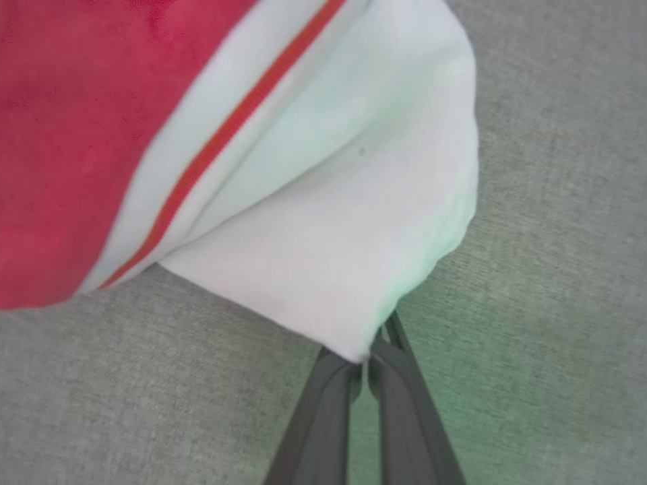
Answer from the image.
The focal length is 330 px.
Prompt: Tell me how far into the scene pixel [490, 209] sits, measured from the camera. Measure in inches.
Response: 4.4

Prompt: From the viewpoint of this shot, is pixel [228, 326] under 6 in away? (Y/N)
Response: Y.

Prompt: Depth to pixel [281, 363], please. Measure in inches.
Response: 4.3

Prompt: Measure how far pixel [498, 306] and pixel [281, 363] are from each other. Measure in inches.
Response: 3.0

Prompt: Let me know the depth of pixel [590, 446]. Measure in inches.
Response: 4.3

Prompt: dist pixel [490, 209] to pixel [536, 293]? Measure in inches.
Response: 1.4

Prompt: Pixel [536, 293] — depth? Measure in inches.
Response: 4.4

